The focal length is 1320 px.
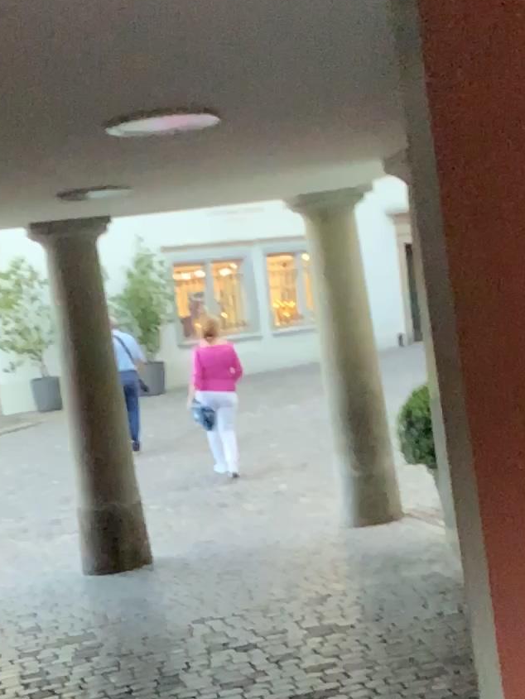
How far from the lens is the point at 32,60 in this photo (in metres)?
3.23

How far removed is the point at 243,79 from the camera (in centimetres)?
385

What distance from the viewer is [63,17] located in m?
2.82

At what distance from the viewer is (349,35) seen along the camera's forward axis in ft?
10.8

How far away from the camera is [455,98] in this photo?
231 cm

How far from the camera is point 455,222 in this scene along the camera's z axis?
2439 mm

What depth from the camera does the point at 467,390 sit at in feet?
8.33
